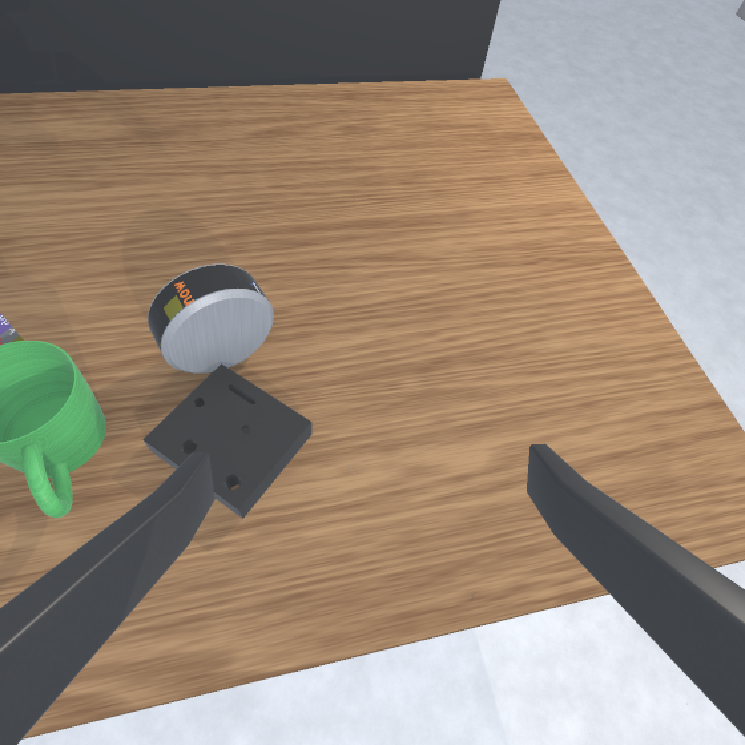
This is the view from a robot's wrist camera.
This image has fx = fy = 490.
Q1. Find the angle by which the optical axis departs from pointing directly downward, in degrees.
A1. about 33°

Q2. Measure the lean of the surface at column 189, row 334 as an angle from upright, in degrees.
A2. about 0°

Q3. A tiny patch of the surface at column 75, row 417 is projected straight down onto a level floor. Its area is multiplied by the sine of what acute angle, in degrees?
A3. about 3°

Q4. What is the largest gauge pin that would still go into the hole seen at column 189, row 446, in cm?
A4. about 1.0 centimeters

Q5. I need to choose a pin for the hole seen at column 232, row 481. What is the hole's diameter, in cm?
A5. about 1.1 centimeters

